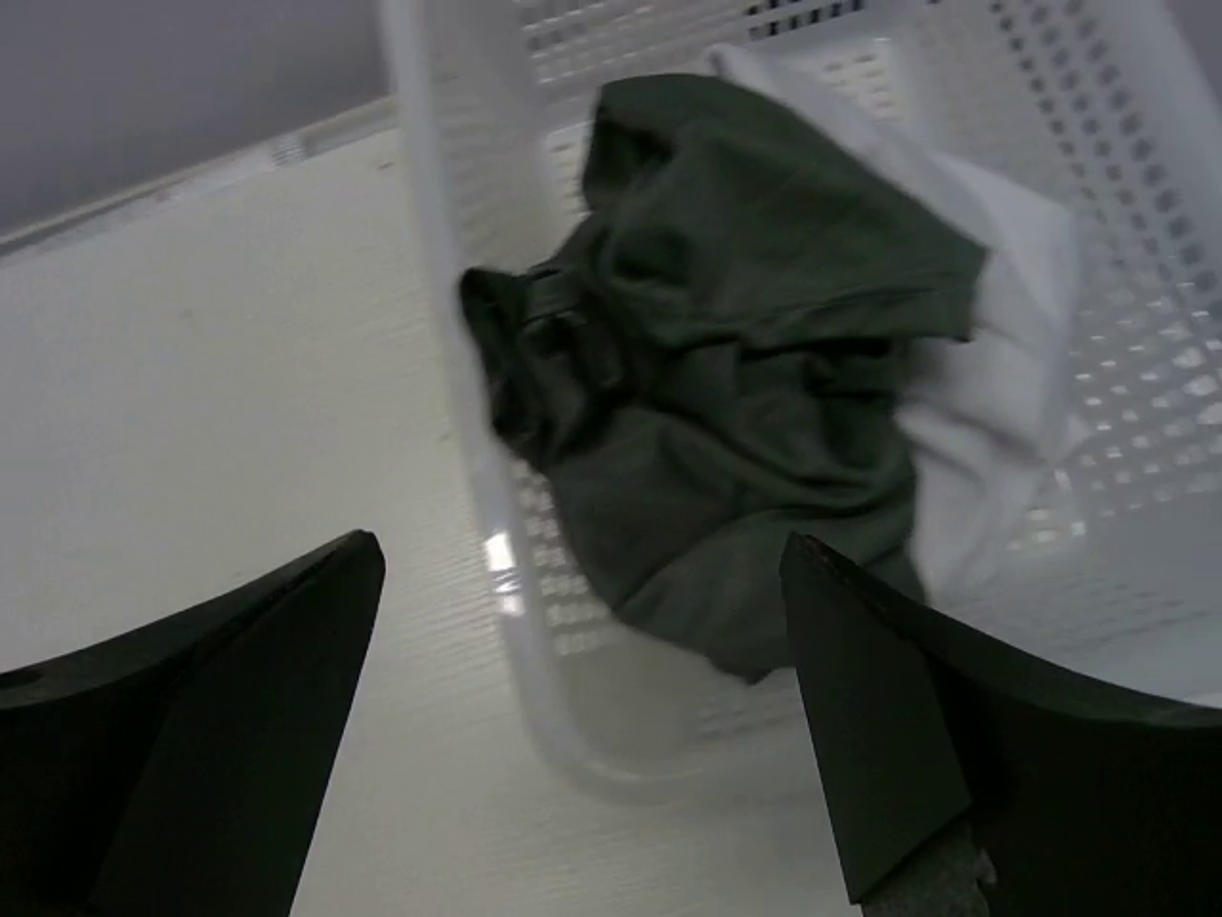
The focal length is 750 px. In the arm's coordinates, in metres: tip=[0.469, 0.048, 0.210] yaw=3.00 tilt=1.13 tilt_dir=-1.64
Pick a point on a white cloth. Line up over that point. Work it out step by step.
White cloth: at (986, 419)
Where the gripper would land: (645, 594)
Gap right in the picture: about 0.124 m
Gap up in the picture: about 0.064 m
Picture right, in the arm's axes = (cos(yaw), sin(yaw)) = (cos(3.00), sin(3.00)) = (-0.990, 0.141)
Picture up, in the arm's axes = (-sin(yaw), cos(yaw)) = (-0.141, -0.990)
Move = gap right * picture right + gap up * picture up = 0.124 * (-0.990, 0.141) + 0.064 * (-0.141, -0.990) = (-0.132, -0.046) m
Goal = tip + move = (0.469, 0.048) + (-0.132, -0.046) = (0.337, 0.002) m
Length of the move = sqrt((-0.132)^2 + (-0.046)^2) = 0.140 m
Lined up to begin with (within 0.02 m)? 0.140 >= 0.02, so no
